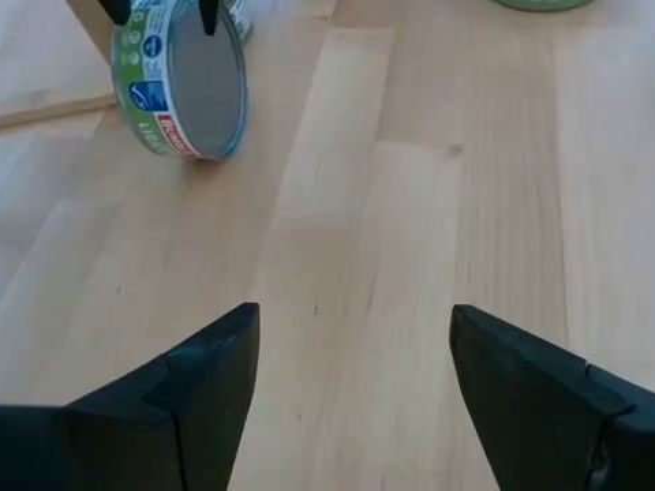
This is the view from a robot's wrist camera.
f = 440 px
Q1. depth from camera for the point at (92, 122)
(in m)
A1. 0.291 m from the camera.

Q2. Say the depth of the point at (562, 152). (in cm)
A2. Roughly 22.9 cm.

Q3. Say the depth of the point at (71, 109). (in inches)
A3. That's 11.8 in.

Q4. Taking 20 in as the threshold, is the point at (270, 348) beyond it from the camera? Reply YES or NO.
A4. NO.

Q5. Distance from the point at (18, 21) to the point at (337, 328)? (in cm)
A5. The distance is about 39.8 cm.

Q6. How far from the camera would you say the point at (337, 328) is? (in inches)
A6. I'd estimate 7.8 in.

